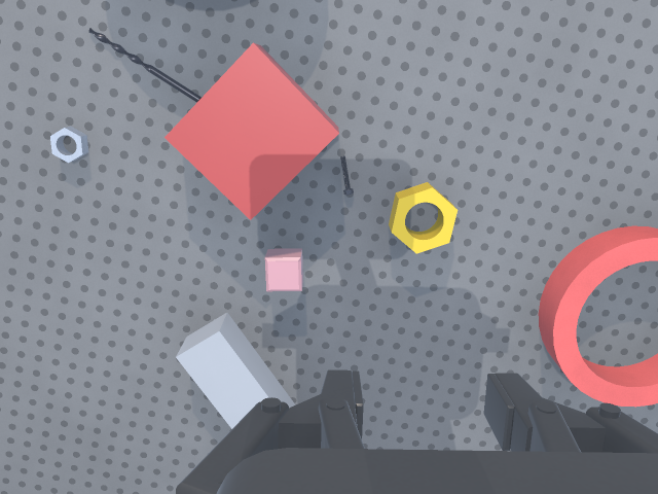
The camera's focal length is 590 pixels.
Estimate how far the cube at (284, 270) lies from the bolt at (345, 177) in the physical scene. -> ~6.0 cm
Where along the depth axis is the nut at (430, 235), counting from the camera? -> ~32.1 cm
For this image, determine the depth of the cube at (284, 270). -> ~31.8 cm
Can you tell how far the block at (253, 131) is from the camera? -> ~28.3 cm
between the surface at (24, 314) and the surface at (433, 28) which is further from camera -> the surface at (24, 314)
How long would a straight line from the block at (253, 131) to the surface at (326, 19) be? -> ~7.2 cm
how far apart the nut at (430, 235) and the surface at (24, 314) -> ~24.1 cm
